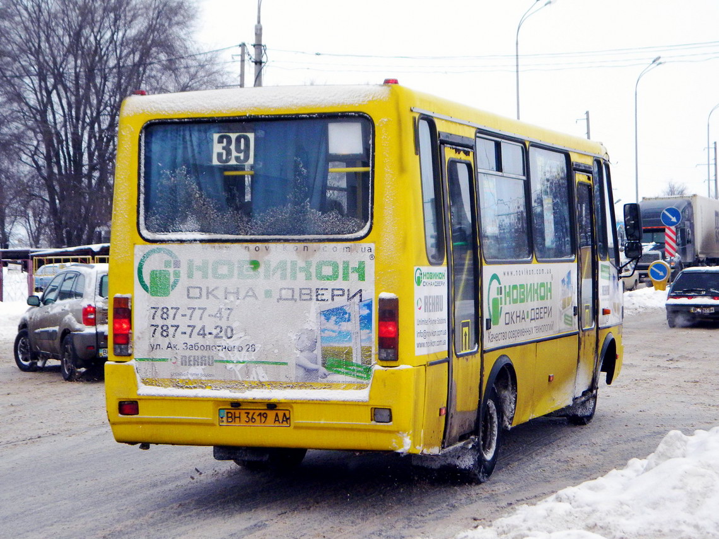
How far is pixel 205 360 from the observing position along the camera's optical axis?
661 centimetres

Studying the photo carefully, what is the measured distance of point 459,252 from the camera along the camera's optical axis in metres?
7.16

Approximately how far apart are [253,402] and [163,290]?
1005 mm

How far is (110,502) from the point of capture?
7.03 m

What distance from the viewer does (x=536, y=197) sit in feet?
29.5

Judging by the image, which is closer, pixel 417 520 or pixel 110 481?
pixel 417 520

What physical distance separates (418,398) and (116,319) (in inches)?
84.6

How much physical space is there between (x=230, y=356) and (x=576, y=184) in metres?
4.96

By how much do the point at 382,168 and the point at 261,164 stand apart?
881 mm

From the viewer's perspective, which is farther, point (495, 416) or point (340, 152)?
point (495, 416)

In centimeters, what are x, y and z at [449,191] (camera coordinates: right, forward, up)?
(65, 707, 56)

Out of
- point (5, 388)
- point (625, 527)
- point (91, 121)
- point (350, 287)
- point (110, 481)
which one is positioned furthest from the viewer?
point (91, 121)

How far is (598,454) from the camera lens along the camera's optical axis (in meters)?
8.84

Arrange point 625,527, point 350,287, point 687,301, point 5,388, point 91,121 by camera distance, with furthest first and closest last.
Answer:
point 91,121
point 687,301
point 5,388
point 350,287
point 625,527

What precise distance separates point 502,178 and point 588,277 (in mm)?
2690

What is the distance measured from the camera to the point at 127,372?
6730 millimetres

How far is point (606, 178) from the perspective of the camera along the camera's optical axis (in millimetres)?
11281

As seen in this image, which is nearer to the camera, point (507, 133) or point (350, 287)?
point (350, 287)

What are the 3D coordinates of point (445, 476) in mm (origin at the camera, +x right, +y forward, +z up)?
(666, 7625, -1605)

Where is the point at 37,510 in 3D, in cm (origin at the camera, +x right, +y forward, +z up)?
(-223, 684, -167)

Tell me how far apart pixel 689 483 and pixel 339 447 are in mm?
2163

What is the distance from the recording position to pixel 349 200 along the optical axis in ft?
21.2

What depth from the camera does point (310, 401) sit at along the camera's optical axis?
6.36 m
